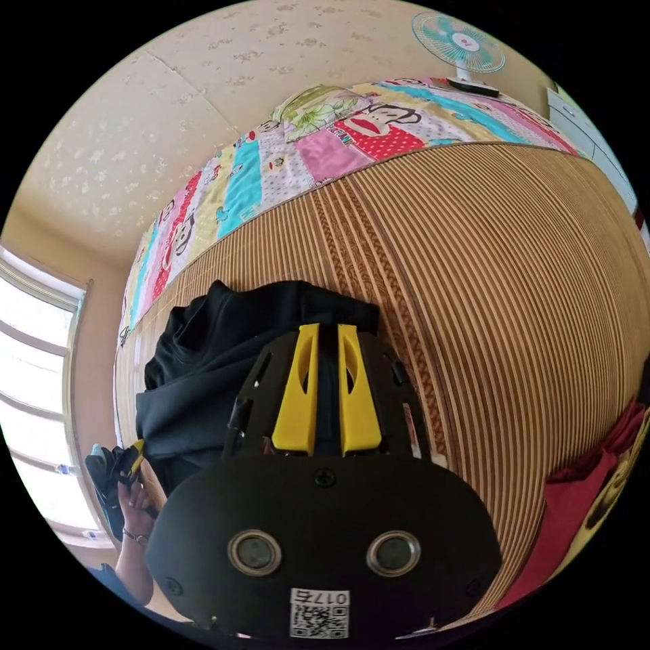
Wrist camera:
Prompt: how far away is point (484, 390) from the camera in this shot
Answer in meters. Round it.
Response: 0.15 m

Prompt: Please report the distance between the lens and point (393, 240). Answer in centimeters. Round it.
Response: 22 cm

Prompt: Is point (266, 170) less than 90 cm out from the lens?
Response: yep

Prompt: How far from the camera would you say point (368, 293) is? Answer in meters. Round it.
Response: 0.22 m

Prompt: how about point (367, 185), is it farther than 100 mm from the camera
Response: yep

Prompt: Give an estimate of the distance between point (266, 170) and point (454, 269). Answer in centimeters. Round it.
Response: 55 cm

